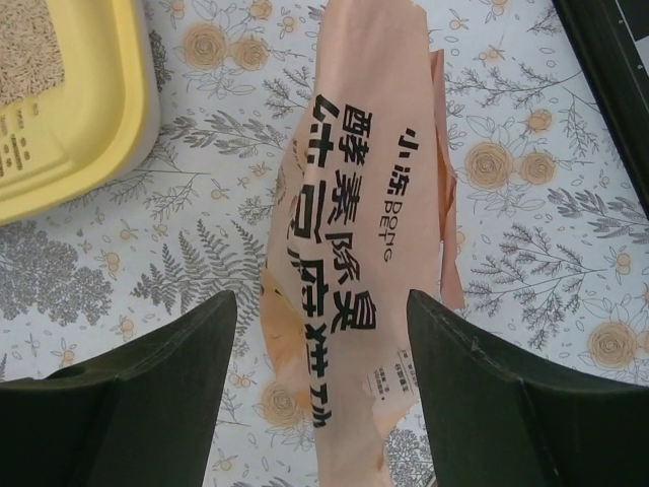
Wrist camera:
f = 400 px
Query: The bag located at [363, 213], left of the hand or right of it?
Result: Right!
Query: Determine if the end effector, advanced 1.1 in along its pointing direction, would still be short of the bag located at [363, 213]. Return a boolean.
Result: true
